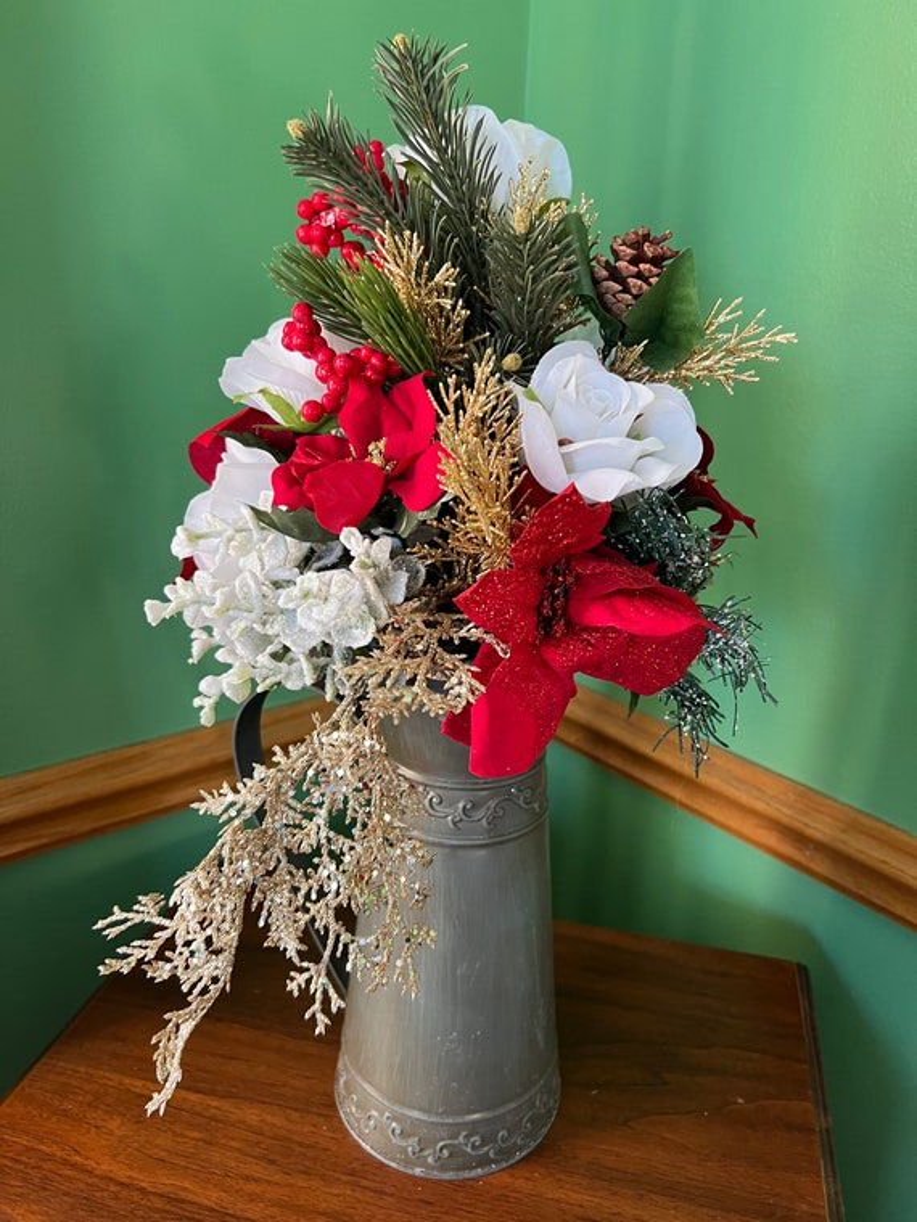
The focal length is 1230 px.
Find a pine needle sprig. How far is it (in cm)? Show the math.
Position in the image: (439, 155)
Opposite edges: (411, 39), (481, 328)
Size in pixels = √((481 − 411)² + (328 − 39)²) = 297 px
Physical size ≈ 14.8 cm
Depth = focal length × physical size ÷ size in pixels = 1230 × 14.8 ÷ 297 = 61.3 cm
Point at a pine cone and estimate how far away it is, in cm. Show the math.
Position in the image: (631, 269)
Opposite edges: (602, 304), (666, 230)
Size in pixels = √((666 − 602)² + (304 − 230)²) = 98 px
Physical size ≈ 4.9 cm
Depth = focal length × physical size ÷ size in pixels = 1230 × 4.9 ÷ 98 = 61.5 cm
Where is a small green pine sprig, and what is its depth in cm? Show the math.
Position in the image: (723, 666)
Opposite edges: (695, 774), (742, 600)
Size in pixels = √((742 − 695)² + (774 − 600)²) = 180 px
Physical size ≈ 9.5 cm
Depth = focal length × physical size ÷ size in pixels = 1230 × 9.5 ÷ 180 = 64.9 cm
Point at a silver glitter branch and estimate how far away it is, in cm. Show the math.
Position in the image: (287, 885)
Opposite edges: (148, 1103), (396, 775)
Size in pixels = √((396 − 148)² + (1103 − 775)²) = 411 px
Physical size ≈ 18.4 cm
Depth = focal length × physical size ÷ size in pixels = 1230 × 18.4 ÷ 411 = 55.1 cm
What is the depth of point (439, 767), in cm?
63.0
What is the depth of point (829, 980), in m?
0.866
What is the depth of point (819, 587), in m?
0.818
